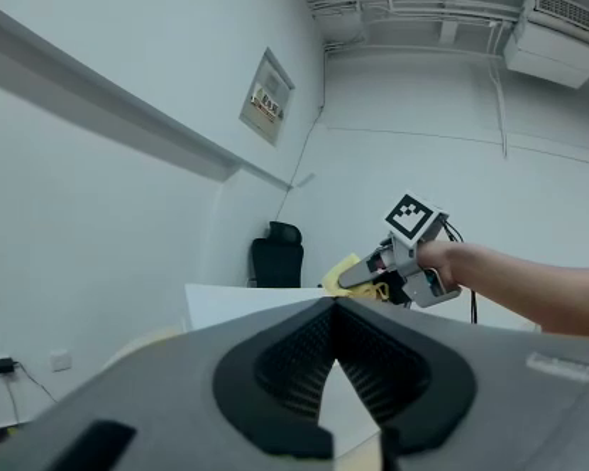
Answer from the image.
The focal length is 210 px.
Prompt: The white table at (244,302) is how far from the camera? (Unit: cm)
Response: 41.7 centimeters

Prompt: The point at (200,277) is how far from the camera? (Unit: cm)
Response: 136.1 centimeters

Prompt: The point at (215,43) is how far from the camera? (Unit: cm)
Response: 78.7 centimeters

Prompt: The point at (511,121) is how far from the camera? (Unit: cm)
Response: 113.4 centimeters

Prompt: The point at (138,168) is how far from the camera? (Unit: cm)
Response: 86.8 centimeters

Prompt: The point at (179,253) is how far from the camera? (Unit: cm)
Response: 118.9 centimeters

